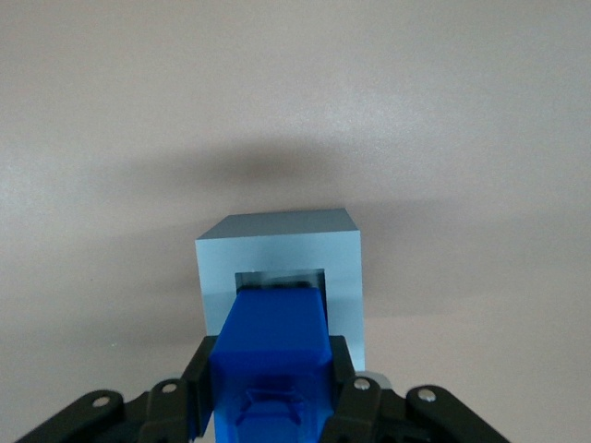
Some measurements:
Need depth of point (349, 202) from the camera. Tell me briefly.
It's 0.269 m away.
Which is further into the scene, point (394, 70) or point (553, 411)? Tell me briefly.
Point (553, 411) lies farther out.
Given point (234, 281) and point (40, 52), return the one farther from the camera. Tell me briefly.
Point (40, 52), I'd say.
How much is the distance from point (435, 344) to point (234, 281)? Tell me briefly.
About 0.182 m.
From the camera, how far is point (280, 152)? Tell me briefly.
Around 0.263 m.
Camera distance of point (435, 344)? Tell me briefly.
That's 0.285 m.
